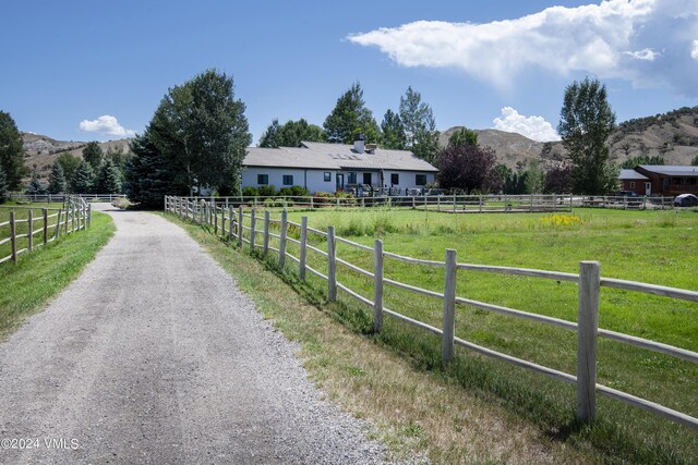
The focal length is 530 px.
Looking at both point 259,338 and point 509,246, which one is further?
point 509,246

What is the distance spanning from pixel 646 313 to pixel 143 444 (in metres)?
9.12

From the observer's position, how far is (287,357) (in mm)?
6426

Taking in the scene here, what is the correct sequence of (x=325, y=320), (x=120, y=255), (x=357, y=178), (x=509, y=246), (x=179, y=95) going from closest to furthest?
1. (x=325, y=320)
2. (x=120, y=255)
3. (x=509, y=246)
4. (x=179, y=95)
5. (x=357, y=178)

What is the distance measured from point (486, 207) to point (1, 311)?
37244 millimetres

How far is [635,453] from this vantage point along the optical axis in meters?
4.10

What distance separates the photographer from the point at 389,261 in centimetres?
1573

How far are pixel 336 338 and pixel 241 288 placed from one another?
3.75 m

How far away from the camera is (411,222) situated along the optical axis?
2503 centimetres

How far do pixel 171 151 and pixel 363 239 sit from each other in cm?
3014

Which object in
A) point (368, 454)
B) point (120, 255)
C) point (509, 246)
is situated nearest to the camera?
point (368, 454)

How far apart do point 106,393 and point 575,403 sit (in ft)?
15.1

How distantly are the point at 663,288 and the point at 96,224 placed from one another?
2783 cm

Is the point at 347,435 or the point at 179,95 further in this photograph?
the point at 179,95

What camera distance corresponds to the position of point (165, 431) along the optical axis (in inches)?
173

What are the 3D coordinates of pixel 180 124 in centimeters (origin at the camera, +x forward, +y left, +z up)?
(4569, 1454, 932)

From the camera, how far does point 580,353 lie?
4648mm

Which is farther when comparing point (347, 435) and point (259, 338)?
point (259, 338)

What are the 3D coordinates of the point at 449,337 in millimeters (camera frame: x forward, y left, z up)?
(6496, -1238, -1284)

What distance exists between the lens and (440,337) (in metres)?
7.39

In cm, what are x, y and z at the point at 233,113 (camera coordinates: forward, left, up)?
(4800, 1043, 1078)

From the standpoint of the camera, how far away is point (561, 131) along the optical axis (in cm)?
6944

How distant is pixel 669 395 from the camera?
20.5 ft
